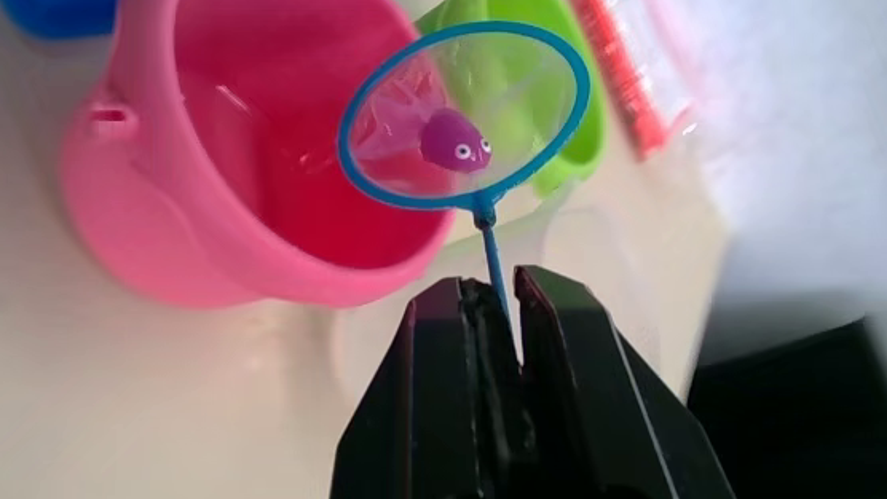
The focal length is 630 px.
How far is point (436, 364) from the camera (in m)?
0.068
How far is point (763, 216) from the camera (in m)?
0.814
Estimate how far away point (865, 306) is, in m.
0.813
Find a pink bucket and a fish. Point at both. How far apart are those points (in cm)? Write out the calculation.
Pink bucket: pixel (209, 193), depth ≈ 15.0 cm
Fish: pixel (453, 145), depth ≈ 17.7 cm
Difference across the image ≈ 6.0 cm
Depth difference = 17.7 − 15.0 = 2.7 cm
Distance = √(difference across the image² + depth difference²) = √(6.0² + 2.7²) = 6.6 cm
